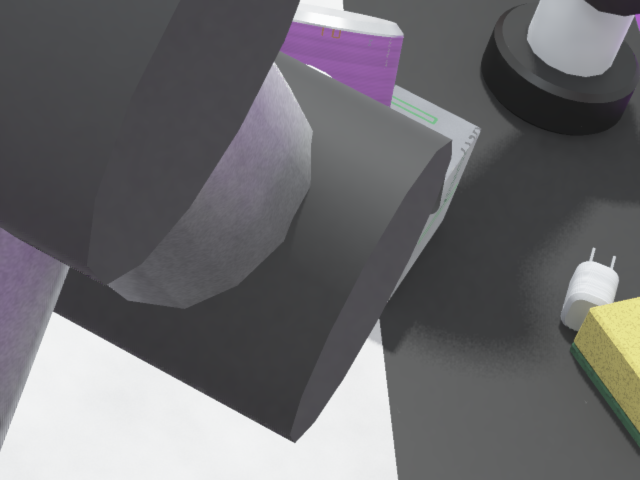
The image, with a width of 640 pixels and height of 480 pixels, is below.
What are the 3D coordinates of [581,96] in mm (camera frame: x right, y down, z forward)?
(162, -89, 1277)

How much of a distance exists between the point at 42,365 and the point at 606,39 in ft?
1.422

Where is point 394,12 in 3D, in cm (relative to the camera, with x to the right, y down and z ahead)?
(4.9, -14.9, 134.6)

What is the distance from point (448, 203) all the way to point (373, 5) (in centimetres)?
20.7

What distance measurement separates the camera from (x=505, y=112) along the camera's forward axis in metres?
1.301

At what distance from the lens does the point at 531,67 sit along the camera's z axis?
128.2 centimetres

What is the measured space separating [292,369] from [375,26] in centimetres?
30.8

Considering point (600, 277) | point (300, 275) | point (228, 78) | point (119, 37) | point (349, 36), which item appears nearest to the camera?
point (119, 37)

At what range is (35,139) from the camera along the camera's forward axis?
412 millimetres

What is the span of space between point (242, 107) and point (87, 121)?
3.74 inches

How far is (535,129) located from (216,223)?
757 millimetres

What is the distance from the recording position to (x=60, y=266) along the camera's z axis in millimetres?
484

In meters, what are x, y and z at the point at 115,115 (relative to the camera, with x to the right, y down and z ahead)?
(-0.040, -0.024, 0.404)

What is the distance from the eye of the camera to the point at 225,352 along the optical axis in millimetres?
619

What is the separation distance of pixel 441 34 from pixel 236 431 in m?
0.394

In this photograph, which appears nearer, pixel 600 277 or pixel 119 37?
pixel 119 37

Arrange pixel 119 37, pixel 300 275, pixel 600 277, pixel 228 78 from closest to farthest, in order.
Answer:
pixel 119 37, pixel 228 78, pixel 300 275, pixel 600 277

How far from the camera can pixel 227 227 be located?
568 millimetres

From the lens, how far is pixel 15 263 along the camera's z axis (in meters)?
0.464

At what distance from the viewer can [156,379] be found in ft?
3.473

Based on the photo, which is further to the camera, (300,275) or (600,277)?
(600,277)

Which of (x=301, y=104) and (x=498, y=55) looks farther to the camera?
(x=498, y=55)

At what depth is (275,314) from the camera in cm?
60.8
